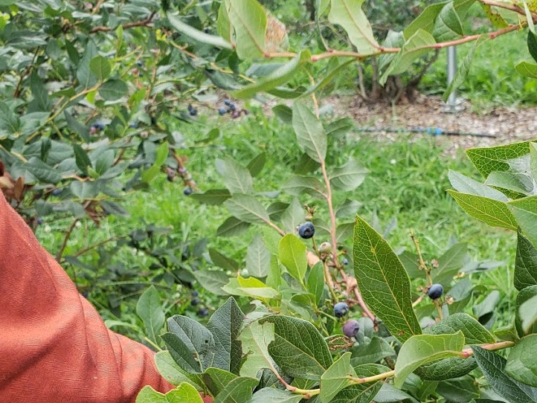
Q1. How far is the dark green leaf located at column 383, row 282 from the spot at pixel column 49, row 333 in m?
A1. 0.251

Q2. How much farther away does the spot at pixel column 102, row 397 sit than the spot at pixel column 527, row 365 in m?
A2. 0.235

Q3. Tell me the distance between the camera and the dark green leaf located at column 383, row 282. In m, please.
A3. 0.589

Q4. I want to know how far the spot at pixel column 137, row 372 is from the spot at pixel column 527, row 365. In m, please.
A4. 0.337

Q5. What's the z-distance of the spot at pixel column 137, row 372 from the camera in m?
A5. 0.771

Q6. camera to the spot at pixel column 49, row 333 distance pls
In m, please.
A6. 0.736

